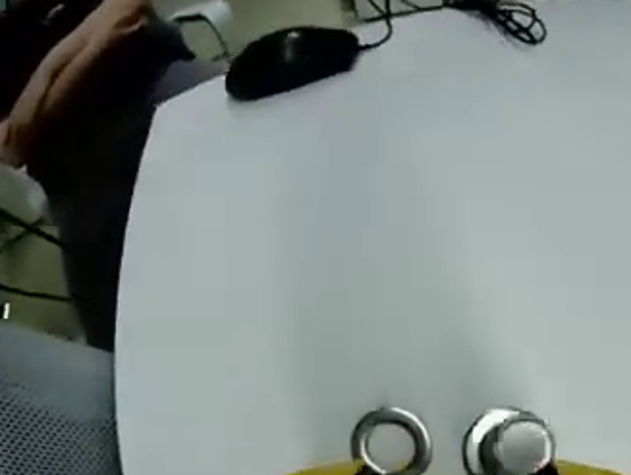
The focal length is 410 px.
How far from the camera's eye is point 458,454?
0.482 feet

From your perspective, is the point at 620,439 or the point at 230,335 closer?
the point at 620,439

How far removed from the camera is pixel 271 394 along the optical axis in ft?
0.626

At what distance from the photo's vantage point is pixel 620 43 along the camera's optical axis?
0.248 metres

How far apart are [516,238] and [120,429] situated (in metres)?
0.256

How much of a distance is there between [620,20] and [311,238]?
1.133 ft

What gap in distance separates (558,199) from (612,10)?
267mm

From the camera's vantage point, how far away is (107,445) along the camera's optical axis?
21.7 centimetres

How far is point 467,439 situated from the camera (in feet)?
0.483

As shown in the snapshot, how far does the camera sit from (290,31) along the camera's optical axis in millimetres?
307

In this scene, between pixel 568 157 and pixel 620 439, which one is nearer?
pixel 620 439

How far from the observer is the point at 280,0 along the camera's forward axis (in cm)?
223.2

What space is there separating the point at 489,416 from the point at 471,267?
2.89 inches

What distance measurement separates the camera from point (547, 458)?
8.2cm

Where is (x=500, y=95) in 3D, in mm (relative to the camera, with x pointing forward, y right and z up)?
(246, 118, 100)

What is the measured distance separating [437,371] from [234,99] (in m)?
0.276

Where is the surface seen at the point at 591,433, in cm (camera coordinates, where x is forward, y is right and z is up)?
(12.9, 11.3, -8.3)

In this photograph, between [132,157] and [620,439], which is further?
[132,157]

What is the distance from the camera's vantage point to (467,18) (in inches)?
12.18

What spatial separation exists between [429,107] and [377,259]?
11.8cm

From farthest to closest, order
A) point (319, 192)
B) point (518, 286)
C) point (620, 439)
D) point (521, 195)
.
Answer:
point (319, 192), point (521, 195), point (518, 286), point (620, 439)

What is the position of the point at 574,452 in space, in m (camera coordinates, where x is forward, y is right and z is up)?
(0.128, 0.104, -0.091)

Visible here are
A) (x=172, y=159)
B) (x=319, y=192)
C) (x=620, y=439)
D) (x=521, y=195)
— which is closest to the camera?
(x=620, y=439)
